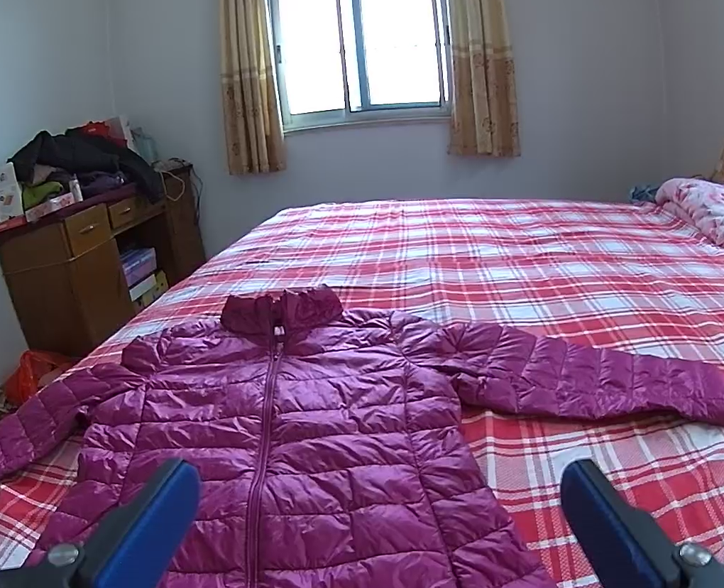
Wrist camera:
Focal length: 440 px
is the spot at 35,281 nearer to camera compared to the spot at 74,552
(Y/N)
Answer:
N
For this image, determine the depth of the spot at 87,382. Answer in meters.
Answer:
about 0.471 meters
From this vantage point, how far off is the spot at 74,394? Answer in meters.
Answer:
about 0.448 meters
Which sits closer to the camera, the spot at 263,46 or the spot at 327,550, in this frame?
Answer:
the spot at 327,550
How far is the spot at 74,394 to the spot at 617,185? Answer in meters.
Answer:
about 2.420 meters
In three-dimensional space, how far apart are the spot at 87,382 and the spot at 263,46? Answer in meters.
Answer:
about 2.136 meters
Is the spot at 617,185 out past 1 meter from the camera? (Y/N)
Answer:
Y
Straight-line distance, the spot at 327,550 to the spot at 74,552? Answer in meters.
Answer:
about 0.247 meters
